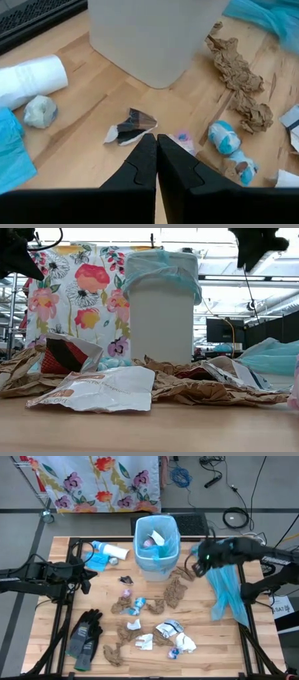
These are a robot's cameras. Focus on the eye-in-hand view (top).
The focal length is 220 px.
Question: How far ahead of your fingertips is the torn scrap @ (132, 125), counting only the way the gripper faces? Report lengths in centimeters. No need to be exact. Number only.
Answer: 19

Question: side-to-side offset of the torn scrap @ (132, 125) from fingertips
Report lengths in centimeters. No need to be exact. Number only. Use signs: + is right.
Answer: -2

